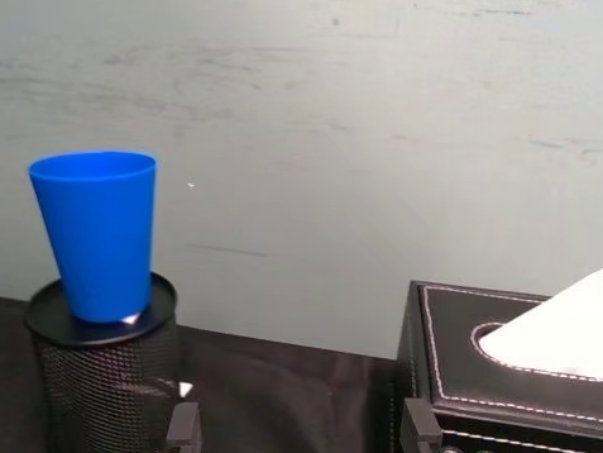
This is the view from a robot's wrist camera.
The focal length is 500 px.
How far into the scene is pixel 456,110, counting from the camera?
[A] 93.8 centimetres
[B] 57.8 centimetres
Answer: [B]
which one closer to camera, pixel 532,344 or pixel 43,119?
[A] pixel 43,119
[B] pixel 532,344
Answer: [B]
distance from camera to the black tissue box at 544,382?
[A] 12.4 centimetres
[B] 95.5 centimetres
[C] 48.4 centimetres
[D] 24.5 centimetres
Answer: [D]
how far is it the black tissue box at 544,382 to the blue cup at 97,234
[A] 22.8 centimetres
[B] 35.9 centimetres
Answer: [A]
